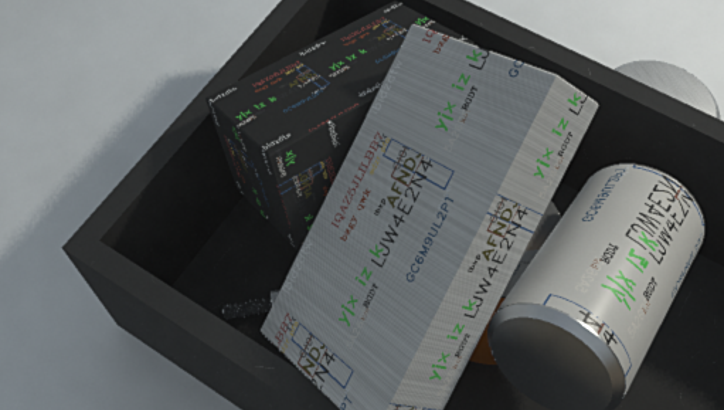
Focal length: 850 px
<question>Is it more than 200 millimeters from the camera to the can at [598, 291]? Reply YES or NO.</question>
<answer>YES</answer>
<question>Give me the range from the camera to point [469, 376]. [mm] Roughly is fine.</question>
<answer>From the lens, point [469, 376] is about 532 millimeters away.</answer>
<question>Report the depth value at the bolt at [250, 307]. [mm] Roughly is fine.</question>
<answer>Seen from the camera, the bolt at [250, 307] lies at a depth of 541 millimeters.</answer>
